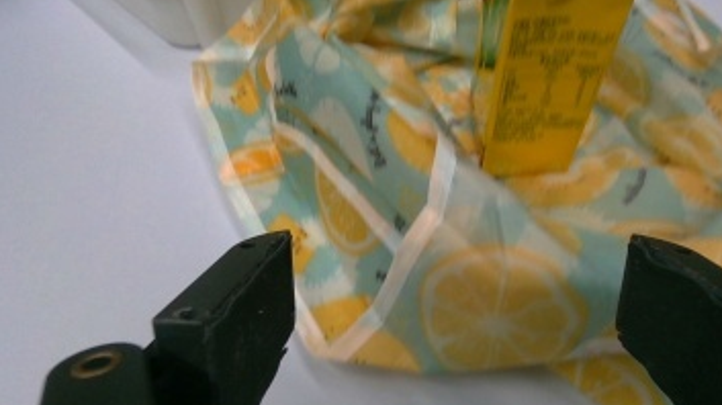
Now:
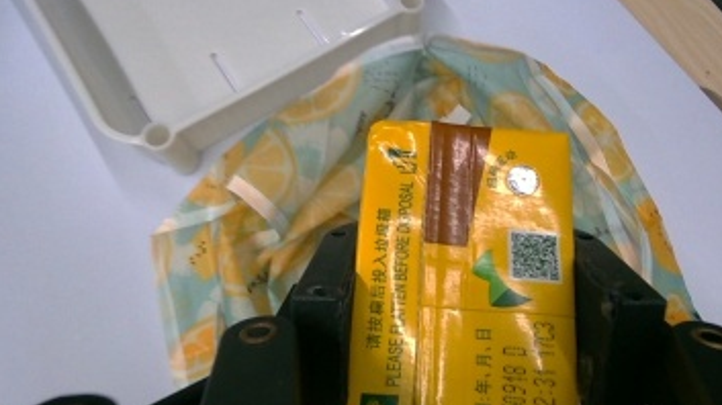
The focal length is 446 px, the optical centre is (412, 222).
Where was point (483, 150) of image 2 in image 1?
out of view
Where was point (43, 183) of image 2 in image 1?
[69, 80]
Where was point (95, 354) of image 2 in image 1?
[129, 196]
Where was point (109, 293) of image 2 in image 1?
[142, 146]
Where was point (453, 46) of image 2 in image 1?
out of view
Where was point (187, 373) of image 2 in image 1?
[240, 181]
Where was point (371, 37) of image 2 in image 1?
out of view
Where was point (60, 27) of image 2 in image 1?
out of view
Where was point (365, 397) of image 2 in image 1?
moved
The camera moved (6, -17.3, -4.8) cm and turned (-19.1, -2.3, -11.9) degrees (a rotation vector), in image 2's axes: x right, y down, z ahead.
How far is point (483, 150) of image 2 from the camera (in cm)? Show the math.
In image 1: out of view, so can't triangulate
Estimated depth ≈ 9.3 cm
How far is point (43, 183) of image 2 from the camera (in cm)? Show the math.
In image 1: (69, 80)
Lens distortion: small
Corrected for the turn = (69, 80) rotated by (19.1, 2.3, 11.9) degrees = (86, -188)
Shift in y = -188 - 183 = -371 px
Pixels from centre = -188 - 222 = -410 px
Depth = (focal length × move down - pixels from centre × move ahead) / shift = (446 × (-17.3) - (-410) × (-4.8)) / (-371) = (-7715.8 - 1968) / (-371) = -9683.8 / (-371) = 26.1 cm
